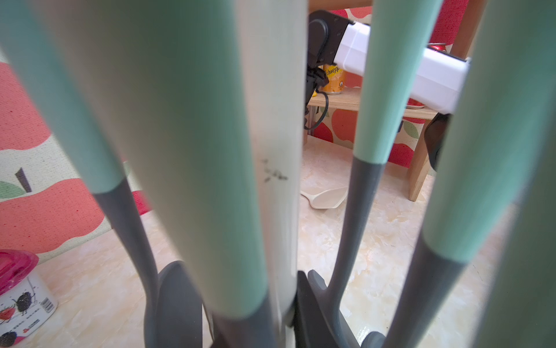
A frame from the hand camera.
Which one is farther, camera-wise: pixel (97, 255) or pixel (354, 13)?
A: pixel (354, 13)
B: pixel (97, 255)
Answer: A
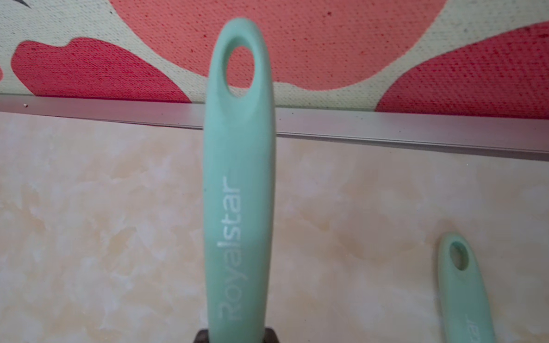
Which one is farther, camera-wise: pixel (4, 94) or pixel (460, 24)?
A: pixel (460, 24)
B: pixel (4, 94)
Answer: B
